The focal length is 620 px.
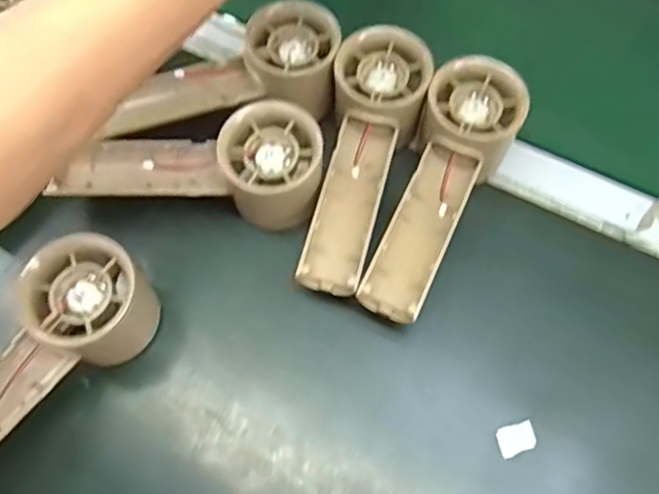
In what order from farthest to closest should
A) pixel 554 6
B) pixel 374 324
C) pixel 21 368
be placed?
pixel 554 6, pixel 374 324, pixel 21 368

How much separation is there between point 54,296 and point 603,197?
0.33 meters

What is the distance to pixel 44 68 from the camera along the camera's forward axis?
25.2 cm

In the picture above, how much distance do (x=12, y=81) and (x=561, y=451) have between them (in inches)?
12.42

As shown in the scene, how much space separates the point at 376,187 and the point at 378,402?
121 millimetres

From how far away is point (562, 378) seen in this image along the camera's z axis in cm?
34.6

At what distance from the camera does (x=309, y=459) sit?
329mm

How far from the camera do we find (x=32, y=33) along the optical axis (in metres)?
0.25

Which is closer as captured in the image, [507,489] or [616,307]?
[507,489]

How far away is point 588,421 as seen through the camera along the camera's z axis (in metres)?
0.34

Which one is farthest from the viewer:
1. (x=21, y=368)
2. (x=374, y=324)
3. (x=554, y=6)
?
(x=554, y=6)

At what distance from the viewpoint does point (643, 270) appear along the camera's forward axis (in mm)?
375

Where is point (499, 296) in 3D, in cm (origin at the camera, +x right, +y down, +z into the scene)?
(10.0, 2.9, 36.3)

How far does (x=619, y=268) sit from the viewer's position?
374mm

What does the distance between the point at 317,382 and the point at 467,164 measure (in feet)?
0.50

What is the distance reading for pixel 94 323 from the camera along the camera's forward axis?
0.31 m

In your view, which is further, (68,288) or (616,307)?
(616,307)

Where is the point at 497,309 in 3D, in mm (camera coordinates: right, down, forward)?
(98, 36, 359)

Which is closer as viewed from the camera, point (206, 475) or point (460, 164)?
point (206, 475)

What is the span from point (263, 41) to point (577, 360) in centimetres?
26.3

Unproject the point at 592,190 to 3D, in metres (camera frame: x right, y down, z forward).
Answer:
(0.169, -0.036, 0.392)

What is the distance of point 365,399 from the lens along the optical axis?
1.108ft

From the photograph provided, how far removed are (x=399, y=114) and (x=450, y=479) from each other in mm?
204
